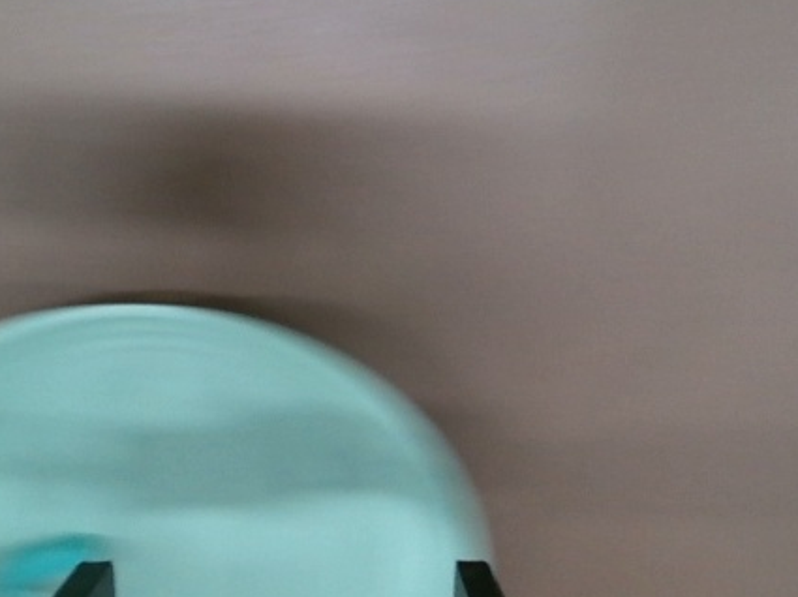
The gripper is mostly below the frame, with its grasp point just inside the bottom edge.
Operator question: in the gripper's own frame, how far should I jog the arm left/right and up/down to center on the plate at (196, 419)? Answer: Left: 30 mm and up: 25 mm.
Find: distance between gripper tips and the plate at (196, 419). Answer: 71 mm.
